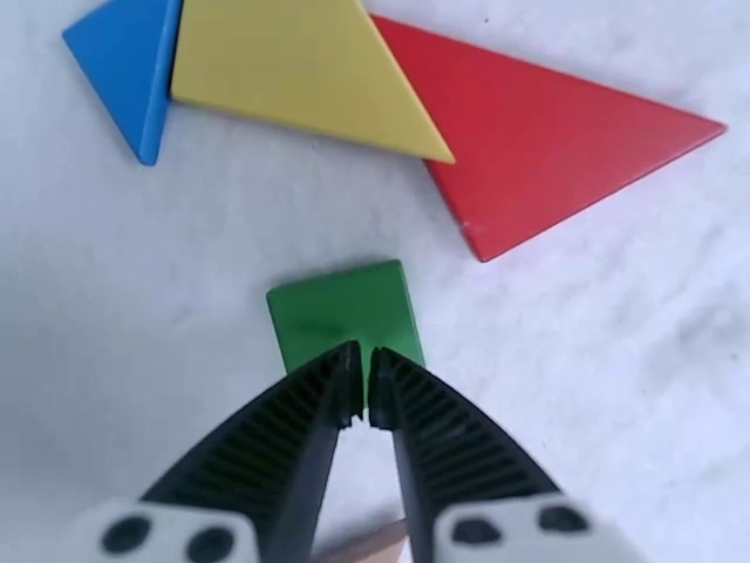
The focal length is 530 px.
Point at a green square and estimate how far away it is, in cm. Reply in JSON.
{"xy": [342, 314], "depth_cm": 13.5}
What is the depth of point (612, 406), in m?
0.146
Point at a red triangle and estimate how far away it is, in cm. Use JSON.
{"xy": [539, 134], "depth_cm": 12.7}
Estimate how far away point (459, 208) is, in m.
0.129
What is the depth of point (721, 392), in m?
0.147
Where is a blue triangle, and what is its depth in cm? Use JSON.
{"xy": [118, 65], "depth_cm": 12.1}
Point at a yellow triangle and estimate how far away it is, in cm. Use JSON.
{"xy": [294, 70], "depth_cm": 12.0}
